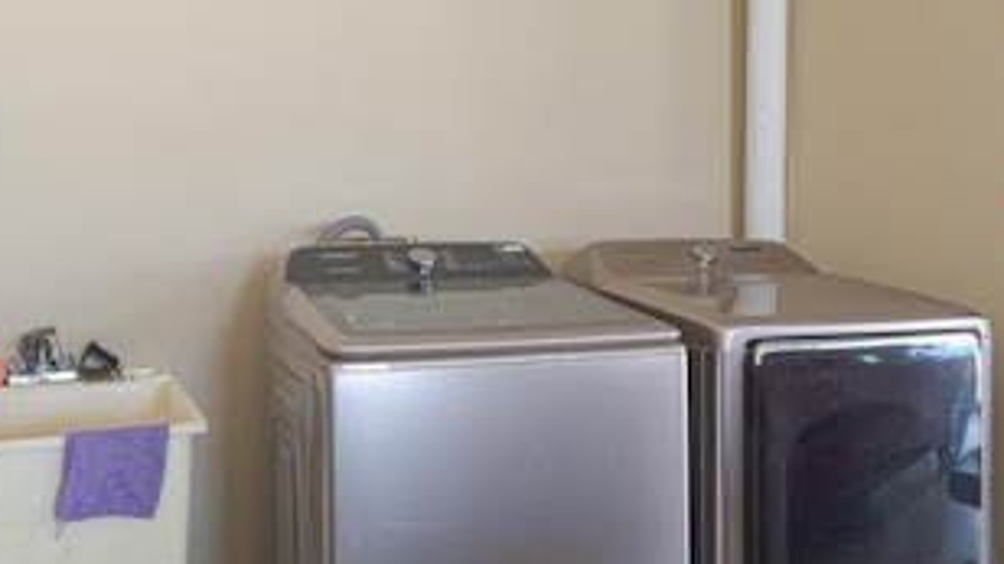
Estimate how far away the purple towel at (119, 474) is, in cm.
157.3
